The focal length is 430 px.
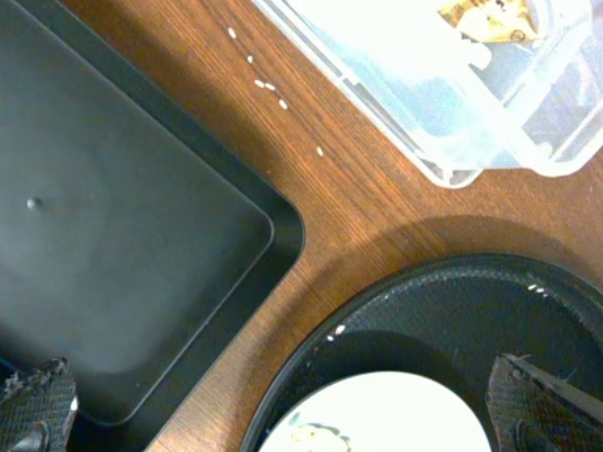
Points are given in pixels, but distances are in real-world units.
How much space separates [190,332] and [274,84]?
0.556 ft

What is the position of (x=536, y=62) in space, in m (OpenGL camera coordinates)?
(0.179, 0.125, -0.329)

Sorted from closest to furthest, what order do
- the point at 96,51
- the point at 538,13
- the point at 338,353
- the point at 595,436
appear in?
the point at 595,436
the point at 96,51
the point at 338,353
the point at 538,13

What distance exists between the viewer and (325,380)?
0.292 metres

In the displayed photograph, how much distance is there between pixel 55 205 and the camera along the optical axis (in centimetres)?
24.4

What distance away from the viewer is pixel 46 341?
245 mm

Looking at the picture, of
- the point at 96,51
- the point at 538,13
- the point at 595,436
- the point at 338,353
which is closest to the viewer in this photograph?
the point at 595,436

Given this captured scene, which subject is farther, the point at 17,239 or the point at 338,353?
the point at 338,353

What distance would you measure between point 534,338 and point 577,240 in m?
0.089

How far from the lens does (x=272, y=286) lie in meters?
0.261

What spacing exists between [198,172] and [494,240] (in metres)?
0.227

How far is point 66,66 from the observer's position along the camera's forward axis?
0.798 feet

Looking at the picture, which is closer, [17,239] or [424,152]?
[17,239]

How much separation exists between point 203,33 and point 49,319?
0.198 meters

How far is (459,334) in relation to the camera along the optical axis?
320 millimetres

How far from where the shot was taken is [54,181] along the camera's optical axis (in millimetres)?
244

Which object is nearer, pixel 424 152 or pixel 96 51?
pixel 96 51

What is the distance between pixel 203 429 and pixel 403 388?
13.7cm

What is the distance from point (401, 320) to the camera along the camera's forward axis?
30.6 centimetres

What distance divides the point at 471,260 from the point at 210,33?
9.32 inches

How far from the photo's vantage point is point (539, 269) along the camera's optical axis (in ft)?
1.066

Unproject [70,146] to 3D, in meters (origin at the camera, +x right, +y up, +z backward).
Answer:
(-0.136, 0.047, -0.245)

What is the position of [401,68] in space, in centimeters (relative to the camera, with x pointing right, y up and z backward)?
(6.6, 10.5, -28.5)
